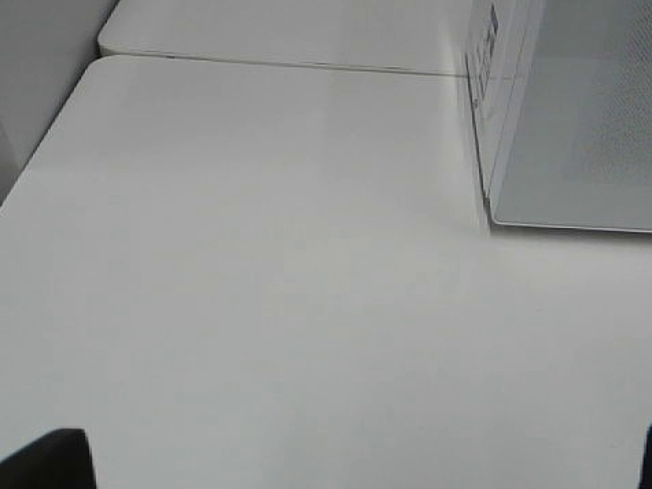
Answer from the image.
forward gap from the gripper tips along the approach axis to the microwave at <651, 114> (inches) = 15
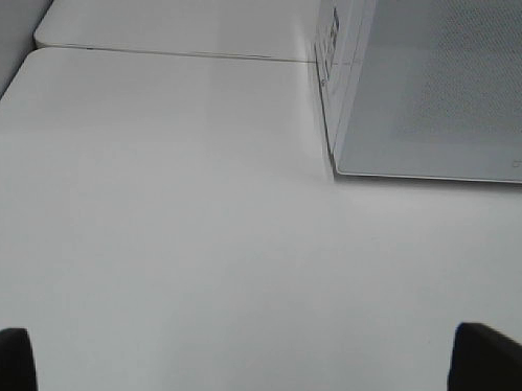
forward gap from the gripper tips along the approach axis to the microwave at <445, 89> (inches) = 15
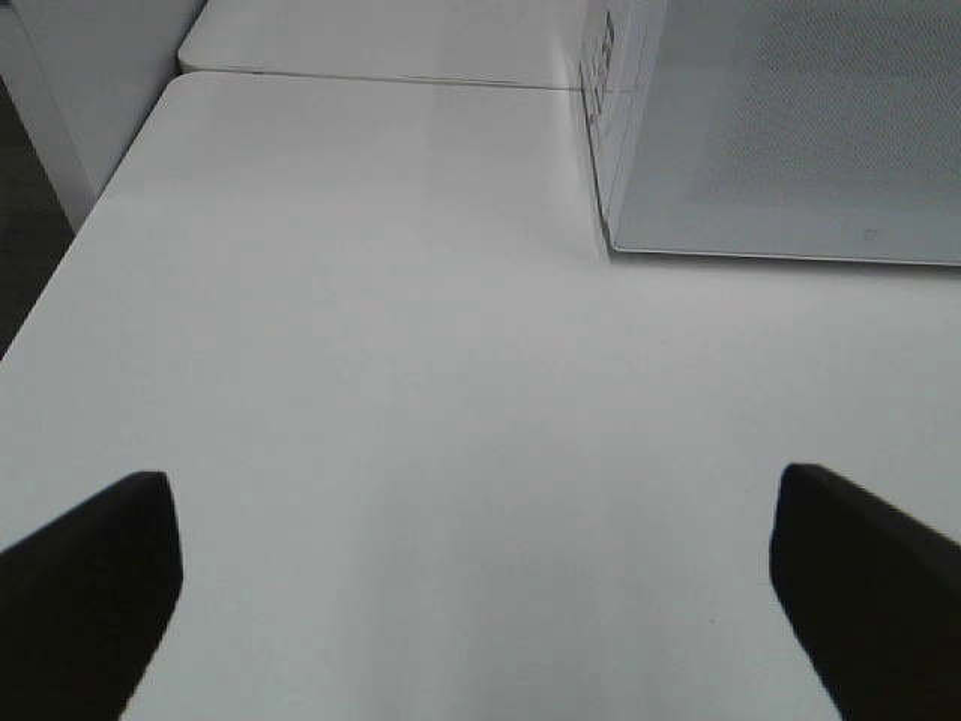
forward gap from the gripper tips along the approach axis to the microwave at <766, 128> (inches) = 15
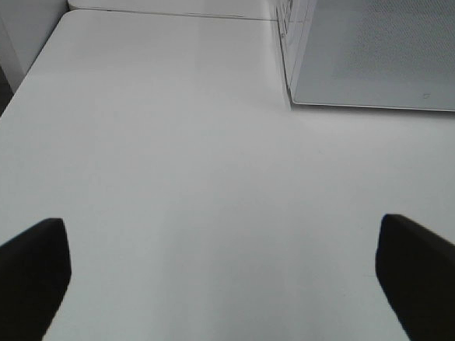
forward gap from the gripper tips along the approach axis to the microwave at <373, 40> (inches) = 14
